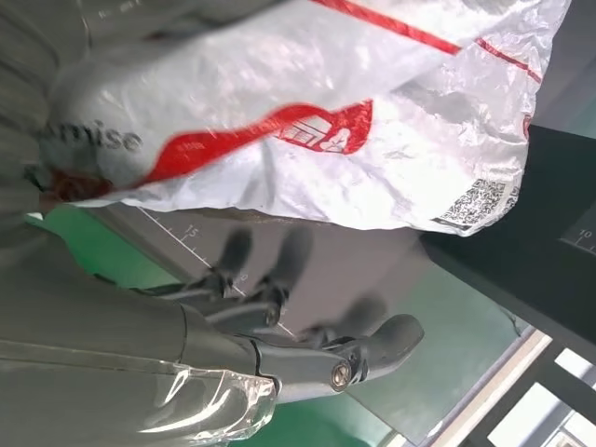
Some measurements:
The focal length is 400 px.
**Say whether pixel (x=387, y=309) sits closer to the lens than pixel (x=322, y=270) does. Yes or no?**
no

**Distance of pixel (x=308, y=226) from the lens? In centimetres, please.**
29.5

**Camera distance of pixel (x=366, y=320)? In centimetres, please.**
36.9

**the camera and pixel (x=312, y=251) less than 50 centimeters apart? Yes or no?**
yes

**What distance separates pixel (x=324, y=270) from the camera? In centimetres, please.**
31.9

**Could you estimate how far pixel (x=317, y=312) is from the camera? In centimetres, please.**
33.4

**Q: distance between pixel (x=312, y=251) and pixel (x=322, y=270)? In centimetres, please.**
2.2

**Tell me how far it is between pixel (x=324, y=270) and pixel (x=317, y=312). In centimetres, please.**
4.0

